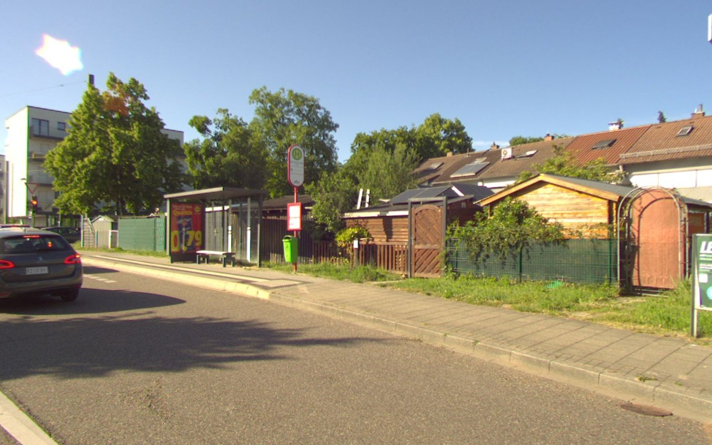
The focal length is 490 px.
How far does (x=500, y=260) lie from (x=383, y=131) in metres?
39.7

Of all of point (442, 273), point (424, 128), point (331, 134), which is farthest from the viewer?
point (424, 128)

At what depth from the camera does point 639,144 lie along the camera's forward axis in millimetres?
30252

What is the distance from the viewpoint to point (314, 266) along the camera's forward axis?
1530 centimetres

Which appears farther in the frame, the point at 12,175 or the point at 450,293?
the point at 12,175

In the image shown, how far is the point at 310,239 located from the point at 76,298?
747 centimetres

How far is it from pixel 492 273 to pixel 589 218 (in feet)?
7.82

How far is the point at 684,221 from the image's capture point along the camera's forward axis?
29.6 ft

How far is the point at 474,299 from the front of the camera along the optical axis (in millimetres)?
8719

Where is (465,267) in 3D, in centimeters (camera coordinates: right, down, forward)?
(265, 106, 1191)

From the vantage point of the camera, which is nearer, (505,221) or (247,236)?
(505,221)

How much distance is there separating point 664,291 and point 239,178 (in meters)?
30.8

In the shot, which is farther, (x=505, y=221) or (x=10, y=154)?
(x=10, y=154)

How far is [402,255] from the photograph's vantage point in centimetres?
1364

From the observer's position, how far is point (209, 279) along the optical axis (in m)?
12.7

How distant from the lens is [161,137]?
32522 millimetres

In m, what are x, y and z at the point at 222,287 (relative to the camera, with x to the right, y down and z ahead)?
(-3.20, 1.51, 11.71)

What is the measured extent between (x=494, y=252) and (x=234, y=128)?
1261 inches

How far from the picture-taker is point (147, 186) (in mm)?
30176

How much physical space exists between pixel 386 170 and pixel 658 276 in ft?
70.5

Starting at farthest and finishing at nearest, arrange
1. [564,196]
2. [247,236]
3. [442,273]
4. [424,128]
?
[424,128] → [247,236] → [442,273] → [564,196]

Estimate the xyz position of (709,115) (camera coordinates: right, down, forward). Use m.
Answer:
(21.01, -6.17, 29.43)

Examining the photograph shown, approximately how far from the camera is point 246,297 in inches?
417
